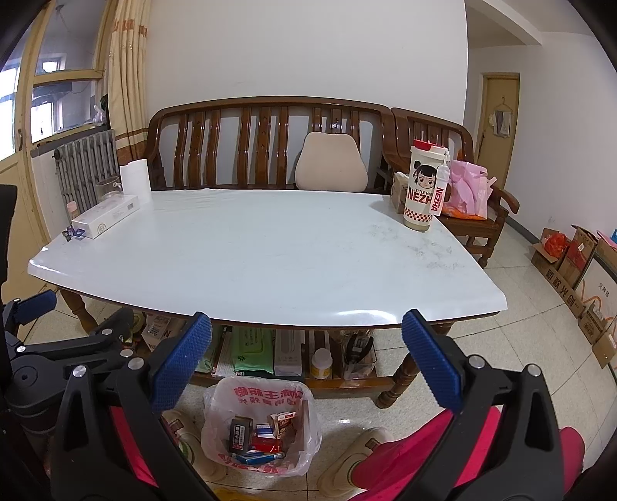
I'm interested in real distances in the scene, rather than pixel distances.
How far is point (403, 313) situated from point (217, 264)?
0.936ft

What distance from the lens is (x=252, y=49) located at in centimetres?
111.9

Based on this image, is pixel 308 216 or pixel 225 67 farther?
pixel 225 67

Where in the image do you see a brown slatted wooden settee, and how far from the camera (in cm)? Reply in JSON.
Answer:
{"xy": [266, 143], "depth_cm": 136.6}

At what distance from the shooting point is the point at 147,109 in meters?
1.243

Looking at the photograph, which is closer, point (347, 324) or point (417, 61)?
point (347, 324)

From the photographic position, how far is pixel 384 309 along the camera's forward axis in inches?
11.46

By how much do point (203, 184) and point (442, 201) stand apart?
144.0 cm

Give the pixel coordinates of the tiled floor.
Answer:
(513,308)

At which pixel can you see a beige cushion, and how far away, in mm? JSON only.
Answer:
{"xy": [331, 162], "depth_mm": 1288}

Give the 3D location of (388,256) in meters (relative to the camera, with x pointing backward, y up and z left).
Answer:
(-0.396, -0.014, -0.138)

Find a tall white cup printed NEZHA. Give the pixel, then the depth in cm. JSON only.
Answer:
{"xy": [423, 189], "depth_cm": 43.3}

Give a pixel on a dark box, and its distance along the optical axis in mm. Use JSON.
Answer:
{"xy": [240, 430], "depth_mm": 438}

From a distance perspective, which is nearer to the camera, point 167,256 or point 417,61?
point 167,256

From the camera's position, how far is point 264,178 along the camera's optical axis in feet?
4.651

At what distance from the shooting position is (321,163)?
4.210 ft

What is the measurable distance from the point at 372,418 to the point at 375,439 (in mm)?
124

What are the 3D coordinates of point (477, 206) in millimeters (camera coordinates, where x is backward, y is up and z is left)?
(-1056, 232, -942)

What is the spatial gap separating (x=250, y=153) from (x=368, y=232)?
122.4 centimetres

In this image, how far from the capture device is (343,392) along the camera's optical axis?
1.731 ft

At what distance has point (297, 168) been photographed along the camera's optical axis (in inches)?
50.65

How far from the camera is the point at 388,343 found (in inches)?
31.02
